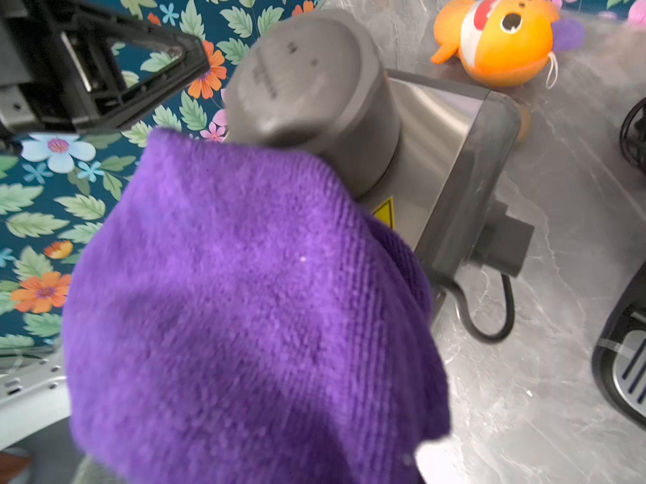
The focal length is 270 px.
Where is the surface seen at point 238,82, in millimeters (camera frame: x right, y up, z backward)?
(-34, 60, -112)

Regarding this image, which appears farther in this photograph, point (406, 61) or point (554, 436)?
point (406, 61)

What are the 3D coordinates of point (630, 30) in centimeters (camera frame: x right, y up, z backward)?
(44.0, 28.3, -34.3)

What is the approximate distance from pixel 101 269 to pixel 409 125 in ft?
0.451

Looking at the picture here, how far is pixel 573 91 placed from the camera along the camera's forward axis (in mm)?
351

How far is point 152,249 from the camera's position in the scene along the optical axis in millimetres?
71

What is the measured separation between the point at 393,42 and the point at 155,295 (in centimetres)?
58.2

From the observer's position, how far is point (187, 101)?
588 mm

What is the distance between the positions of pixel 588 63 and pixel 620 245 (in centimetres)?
25.4

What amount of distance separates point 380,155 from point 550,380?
0.345 meters

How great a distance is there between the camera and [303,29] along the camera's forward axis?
106mm

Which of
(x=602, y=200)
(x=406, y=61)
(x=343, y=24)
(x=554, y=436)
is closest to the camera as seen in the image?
(x=343, y=24)

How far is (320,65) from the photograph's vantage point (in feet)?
0.328

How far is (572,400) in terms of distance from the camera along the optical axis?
282 millimetres

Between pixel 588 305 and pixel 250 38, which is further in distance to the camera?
pixel 250 38

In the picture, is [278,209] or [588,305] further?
[588,305]

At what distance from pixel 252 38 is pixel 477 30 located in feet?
1.576

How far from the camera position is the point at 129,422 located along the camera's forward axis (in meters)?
0.057

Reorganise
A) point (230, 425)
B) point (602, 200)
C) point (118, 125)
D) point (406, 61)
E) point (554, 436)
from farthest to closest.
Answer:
point (406, 61) → point (602, 200) → point (554, 436) → point (118, 125) → point (230, 425)

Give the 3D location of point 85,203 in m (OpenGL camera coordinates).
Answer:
(-0.451, 0.071, -0.558)

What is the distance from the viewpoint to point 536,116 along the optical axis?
1.189 ft

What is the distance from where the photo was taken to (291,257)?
2.39 inches

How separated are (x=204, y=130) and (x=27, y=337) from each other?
0.532 metres
